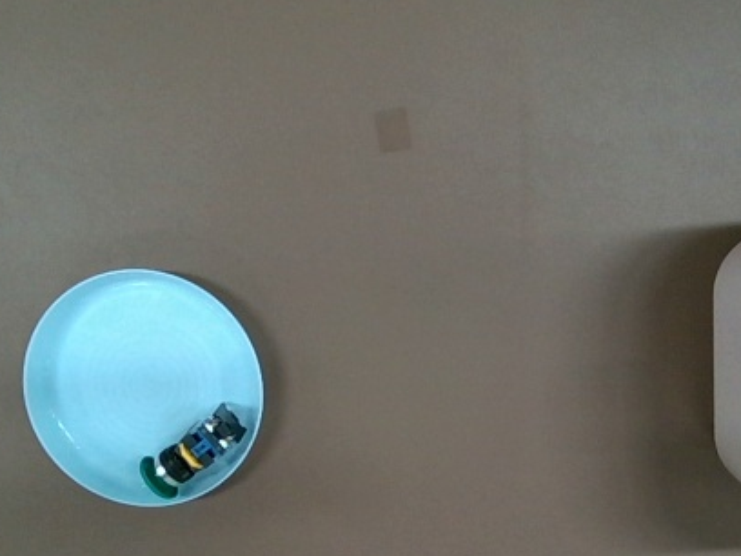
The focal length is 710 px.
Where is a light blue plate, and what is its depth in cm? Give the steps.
Pixel: (135, 353)
Endpoints: (24, 387), (262, 387)
Size in pixels = 262 - 24 = 238 px
True size ≈ 18.3 cm
Depth = focal length * true size / size in pixels = 710 * 18.3 / 238 = 54.6 cm
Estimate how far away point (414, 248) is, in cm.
52.7
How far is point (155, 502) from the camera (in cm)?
54.4
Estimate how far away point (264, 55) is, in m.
0.506
